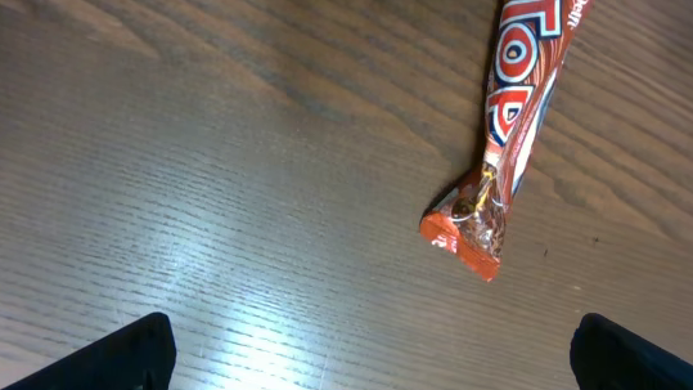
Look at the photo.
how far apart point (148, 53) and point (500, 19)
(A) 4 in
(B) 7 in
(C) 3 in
(B)

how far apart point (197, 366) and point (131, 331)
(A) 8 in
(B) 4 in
(A)

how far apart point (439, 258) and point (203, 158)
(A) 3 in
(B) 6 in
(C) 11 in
(B)

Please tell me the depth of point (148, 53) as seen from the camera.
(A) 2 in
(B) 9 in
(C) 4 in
(B)

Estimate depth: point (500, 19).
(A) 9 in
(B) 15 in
(A)

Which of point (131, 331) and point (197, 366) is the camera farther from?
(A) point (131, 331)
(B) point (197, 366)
(B)

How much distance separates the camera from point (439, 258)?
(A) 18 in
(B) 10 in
(B)

